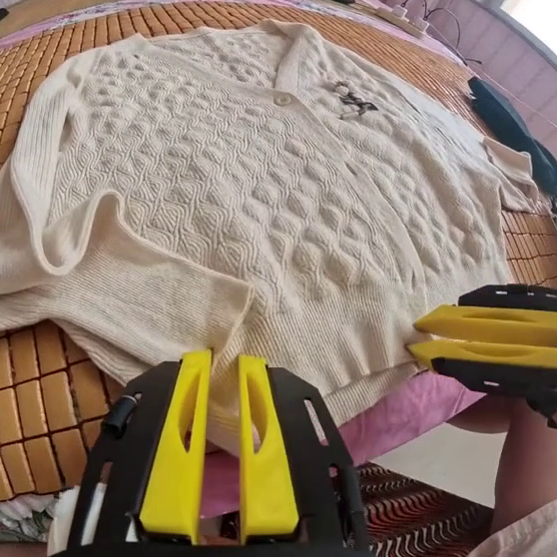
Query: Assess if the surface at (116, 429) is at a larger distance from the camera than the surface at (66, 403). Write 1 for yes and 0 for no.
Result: 0
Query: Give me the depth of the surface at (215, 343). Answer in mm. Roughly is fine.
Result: ~161mm
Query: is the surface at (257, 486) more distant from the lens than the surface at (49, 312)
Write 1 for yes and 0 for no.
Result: 0
